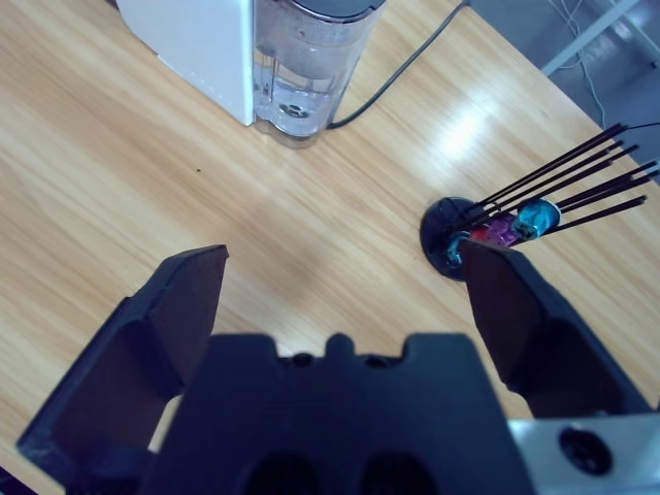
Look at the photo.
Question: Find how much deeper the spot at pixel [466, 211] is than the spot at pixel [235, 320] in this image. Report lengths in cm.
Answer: 7.8 centimeters behind.

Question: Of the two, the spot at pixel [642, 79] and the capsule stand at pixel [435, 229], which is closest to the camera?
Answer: Looks like the capsule stand at pixel [435, 229].

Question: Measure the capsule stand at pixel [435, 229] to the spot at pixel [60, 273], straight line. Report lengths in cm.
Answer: Somewhere around 38.8 centimeters.

